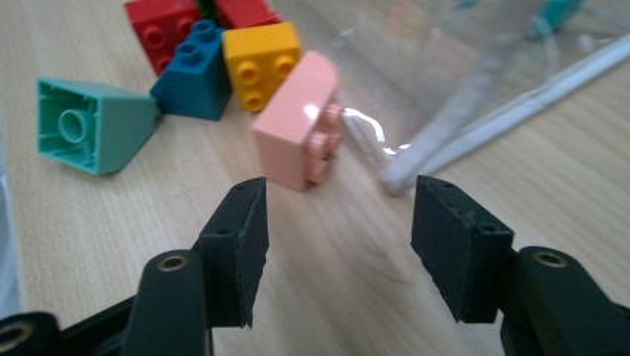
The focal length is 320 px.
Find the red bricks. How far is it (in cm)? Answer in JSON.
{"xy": [159, 34], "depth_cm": 15.3}
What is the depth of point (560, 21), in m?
0.190
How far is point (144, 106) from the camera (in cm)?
14.2
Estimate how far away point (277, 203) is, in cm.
13.2
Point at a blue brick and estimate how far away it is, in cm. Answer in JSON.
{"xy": [195, 73], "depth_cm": 13.4}
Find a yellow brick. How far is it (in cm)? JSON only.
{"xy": [262, 63], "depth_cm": 13.9}
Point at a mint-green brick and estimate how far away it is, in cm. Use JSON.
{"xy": [92, 126], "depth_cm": 13.1}
